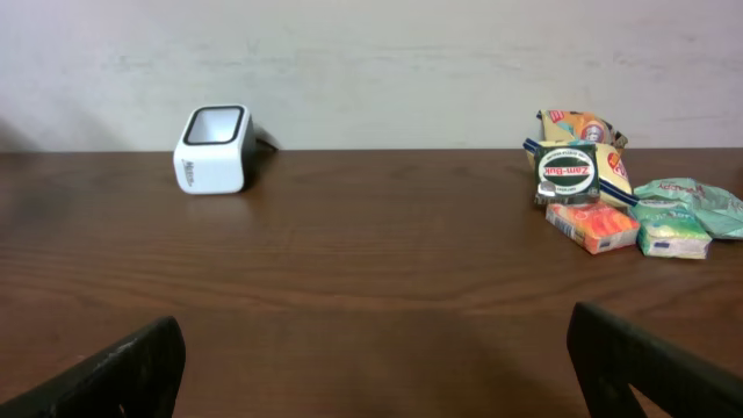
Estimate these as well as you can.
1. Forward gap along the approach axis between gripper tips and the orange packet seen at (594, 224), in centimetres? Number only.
26.5
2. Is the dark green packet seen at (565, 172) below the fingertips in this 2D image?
no
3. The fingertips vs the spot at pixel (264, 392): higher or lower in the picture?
higher
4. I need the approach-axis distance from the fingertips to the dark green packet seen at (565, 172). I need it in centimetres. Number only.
32.3
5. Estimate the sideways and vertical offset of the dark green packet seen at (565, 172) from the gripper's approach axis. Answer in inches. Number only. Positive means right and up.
(8.5, -2.6)
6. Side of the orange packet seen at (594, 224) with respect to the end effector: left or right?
right
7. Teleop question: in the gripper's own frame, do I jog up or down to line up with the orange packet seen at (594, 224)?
down
